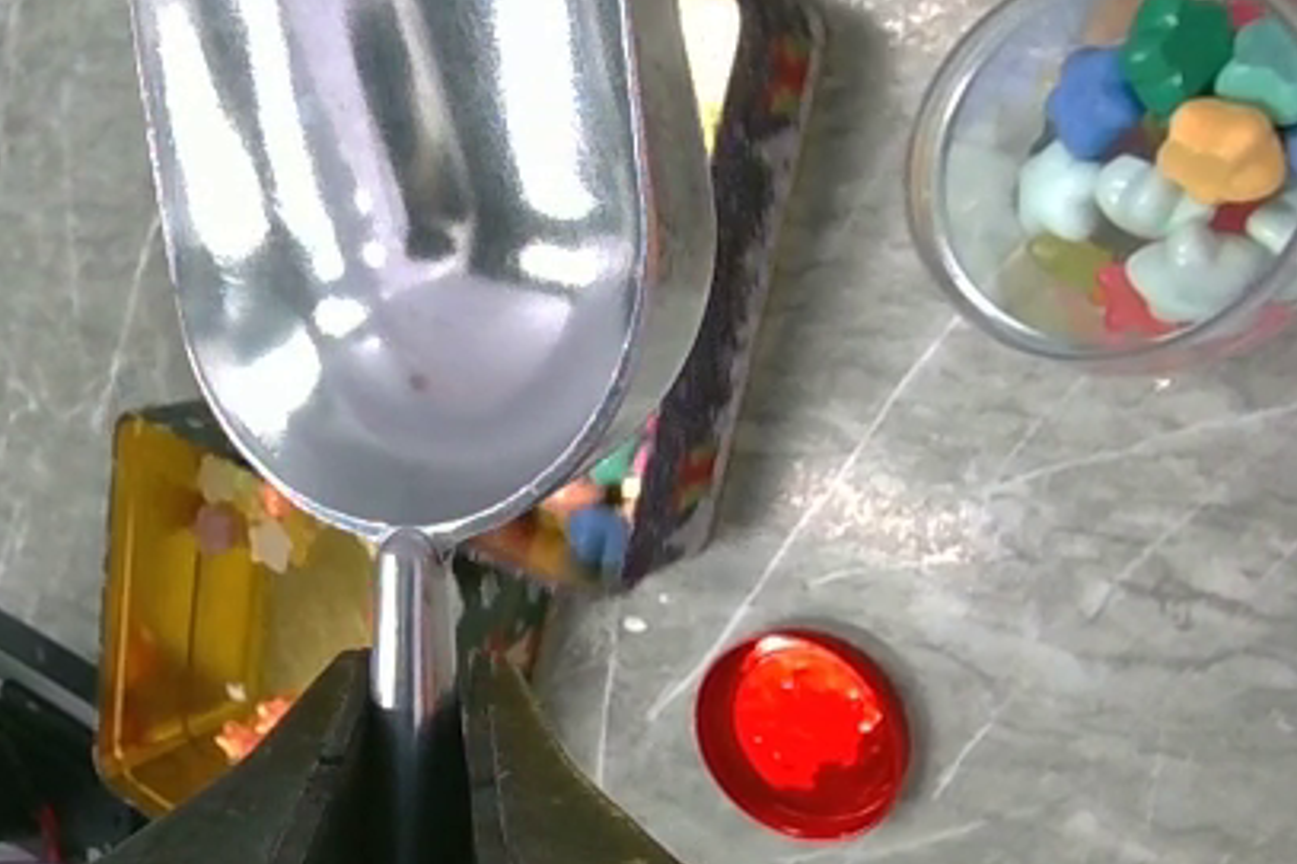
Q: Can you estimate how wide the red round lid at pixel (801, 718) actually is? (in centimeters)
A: 6.4cm
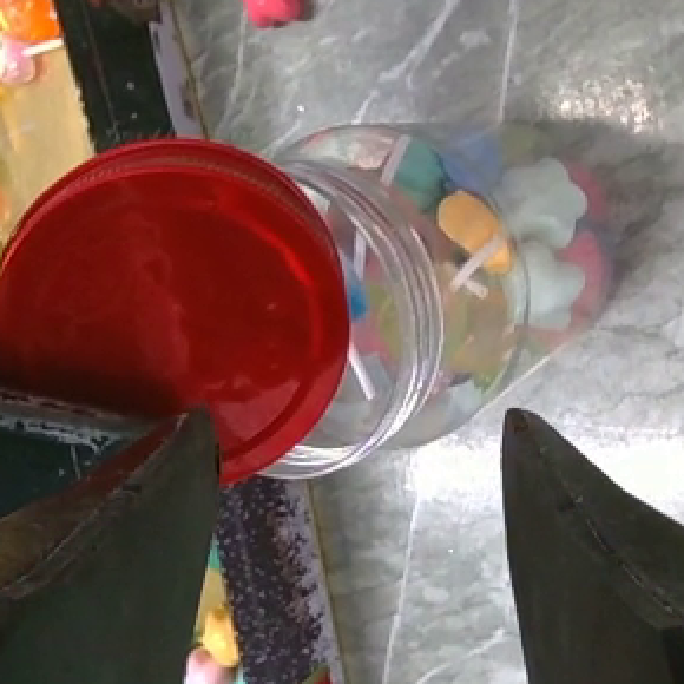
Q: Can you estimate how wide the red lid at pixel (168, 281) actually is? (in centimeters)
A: 5.7cm
